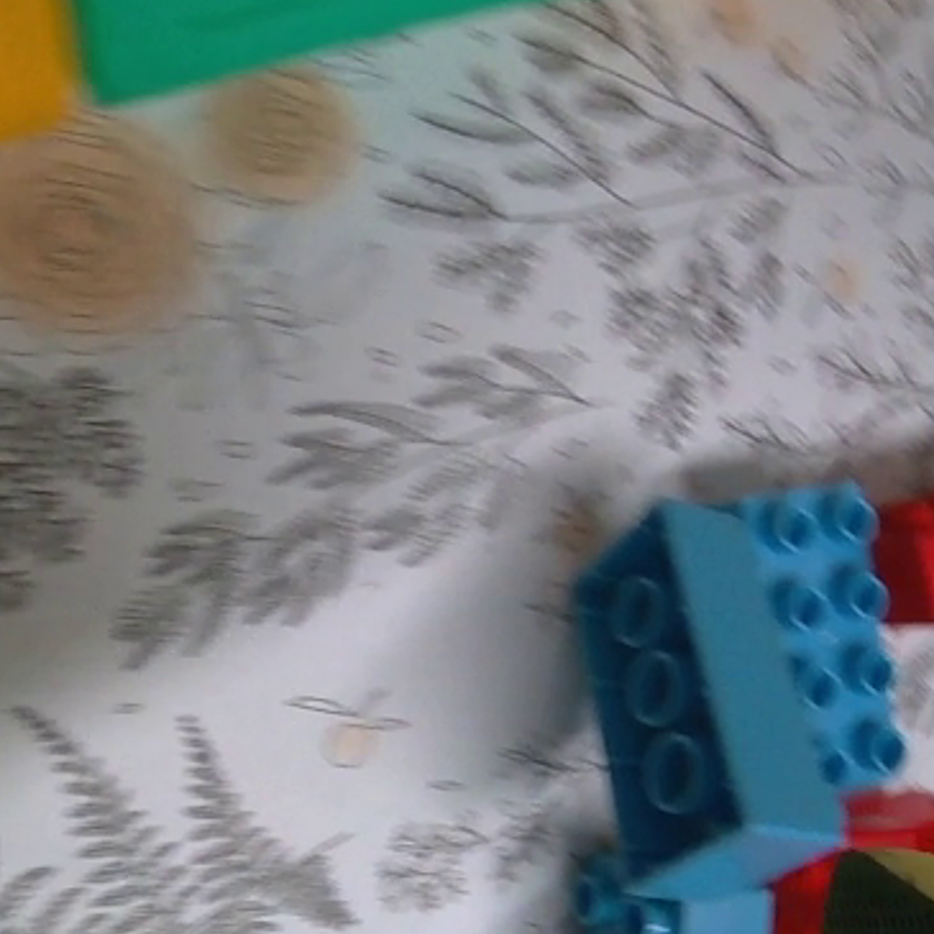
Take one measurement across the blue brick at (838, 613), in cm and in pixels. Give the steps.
Physical size ~ 6.1 cm
Opposite edges: (795, 492), (895, 771)
Size in pixels = sqrt((895 - 795)**2 + (771 - 492)**2) = 296 px
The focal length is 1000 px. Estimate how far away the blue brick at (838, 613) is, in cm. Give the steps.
Distance from the camera = focal length * physical size / size in pixels = 1000 * 6.1 / 296 = 20.6 cm
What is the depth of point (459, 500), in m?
0.196
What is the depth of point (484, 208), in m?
0.203
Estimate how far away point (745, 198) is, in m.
0.229
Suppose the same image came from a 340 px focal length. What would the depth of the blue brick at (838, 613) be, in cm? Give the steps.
Distance from the camera = focal length * physical size / size in pixels = 340 * 6.1 / 296 = 7.0 cm
